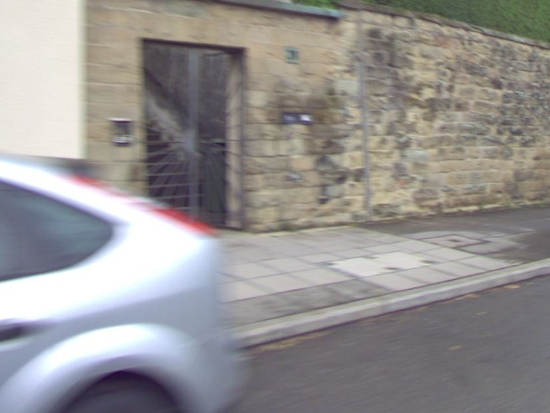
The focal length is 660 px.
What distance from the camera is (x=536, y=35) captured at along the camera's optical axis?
13304 millimetres

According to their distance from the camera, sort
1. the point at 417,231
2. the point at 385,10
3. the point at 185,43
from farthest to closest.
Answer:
the point at 385,10 → the point at 417,231 → the point at 185,43

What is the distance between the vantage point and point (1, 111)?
6.52 meters

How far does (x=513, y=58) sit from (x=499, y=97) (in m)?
1.02

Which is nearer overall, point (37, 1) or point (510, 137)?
point (37, 1)

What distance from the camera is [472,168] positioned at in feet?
37.0

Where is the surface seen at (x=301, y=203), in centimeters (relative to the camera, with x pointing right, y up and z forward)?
(36, 4, 896)

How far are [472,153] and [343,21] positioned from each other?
3.51 metres

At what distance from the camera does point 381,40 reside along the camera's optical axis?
9.97 metres

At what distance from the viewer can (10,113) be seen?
6.57 m

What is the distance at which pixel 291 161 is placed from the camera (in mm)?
8866

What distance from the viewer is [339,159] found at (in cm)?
940

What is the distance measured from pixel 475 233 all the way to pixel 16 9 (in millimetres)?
6252

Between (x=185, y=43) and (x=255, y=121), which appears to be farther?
(x=255, y=121)

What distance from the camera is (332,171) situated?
9313 mm

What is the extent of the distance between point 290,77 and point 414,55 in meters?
2.66

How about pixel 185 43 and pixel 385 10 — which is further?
pixel 385 10

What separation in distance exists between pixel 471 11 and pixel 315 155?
4975 mm

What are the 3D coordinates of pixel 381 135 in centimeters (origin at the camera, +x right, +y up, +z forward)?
(163, 103, 994)

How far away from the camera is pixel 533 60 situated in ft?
41.6

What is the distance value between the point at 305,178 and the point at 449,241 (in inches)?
81.2

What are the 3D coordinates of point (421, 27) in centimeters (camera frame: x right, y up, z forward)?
(240, 282, 1055)

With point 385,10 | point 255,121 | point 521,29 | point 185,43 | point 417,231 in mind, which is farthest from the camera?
point 521,29
